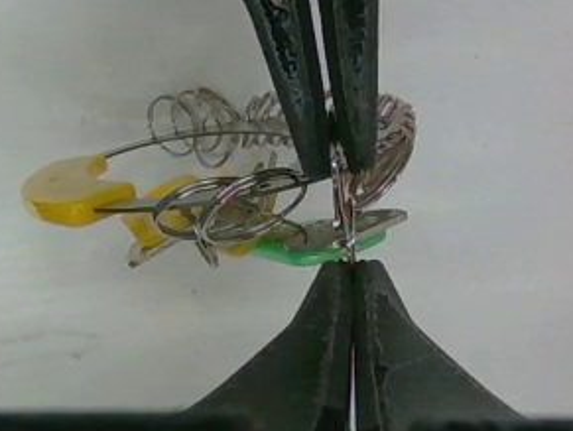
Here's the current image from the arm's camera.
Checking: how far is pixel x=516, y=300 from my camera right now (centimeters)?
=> About 33.5 cm.
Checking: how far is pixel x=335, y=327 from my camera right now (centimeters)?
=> About 10.7 cm.
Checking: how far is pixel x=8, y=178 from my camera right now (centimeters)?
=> About 26.2 cm.
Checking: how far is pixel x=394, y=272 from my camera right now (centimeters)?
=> About 31.3 cm.
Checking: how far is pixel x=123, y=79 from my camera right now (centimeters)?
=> About 27.0 cm.
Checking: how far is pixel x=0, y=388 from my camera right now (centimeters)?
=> About 26.9 cm.
